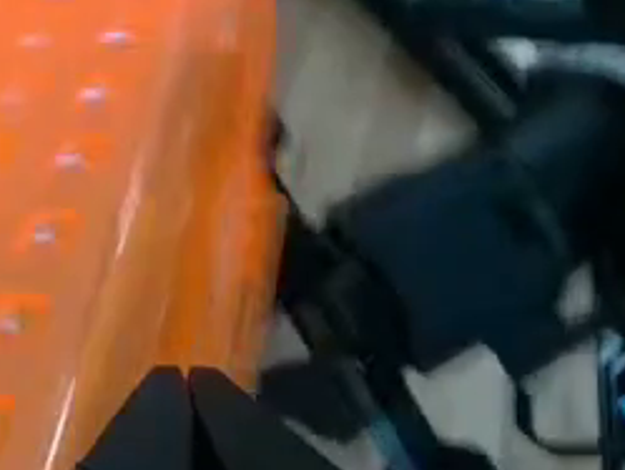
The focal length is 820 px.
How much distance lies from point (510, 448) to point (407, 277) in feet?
0.862

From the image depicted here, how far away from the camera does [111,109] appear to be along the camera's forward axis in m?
0.154

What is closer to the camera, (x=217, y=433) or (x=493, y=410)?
(x=217, y=433)

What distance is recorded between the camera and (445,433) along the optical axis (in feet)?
1.464

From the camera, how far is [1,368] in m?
0.118

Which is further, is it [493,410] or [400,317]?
[493,410]

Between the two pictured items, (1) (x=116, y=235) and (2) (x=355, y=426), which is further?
(2) (x=355, y=426)

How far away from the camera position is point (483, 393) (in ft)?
1.624

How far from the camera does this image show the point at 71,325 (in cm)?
12.3

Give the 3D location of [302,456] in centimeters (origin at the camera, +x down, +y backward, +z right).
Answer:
(2.1, -7.9, -0.1)

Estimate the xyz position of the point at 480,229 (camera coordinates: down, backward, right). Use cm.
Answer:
(-0.1, -27.2, 5.0)

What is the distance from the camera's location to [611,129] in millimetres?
285

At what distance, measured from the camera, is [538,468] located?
50.8cm

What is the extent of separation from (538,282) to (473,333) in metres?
0.025

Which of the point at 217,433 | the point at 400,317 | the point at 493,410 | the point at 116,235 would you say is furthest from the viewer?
the point at 493,410

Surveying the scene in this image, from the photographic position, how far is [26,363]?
0.390 feet

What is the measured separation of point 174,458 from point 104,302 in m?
0.055

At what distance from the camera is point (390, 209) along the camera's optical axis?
0.273 metres

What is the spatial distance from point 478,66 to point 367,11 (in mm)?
88

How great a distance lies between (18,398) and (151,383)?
0.031 meters

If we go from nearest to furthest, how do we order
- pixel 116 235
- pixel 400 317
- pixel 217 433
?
pixel 217 433
pixel 116 235
pixel 400 317

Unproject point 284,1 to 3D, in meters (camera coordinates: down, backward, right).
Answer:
(-0.144, -0.518, -0.020)
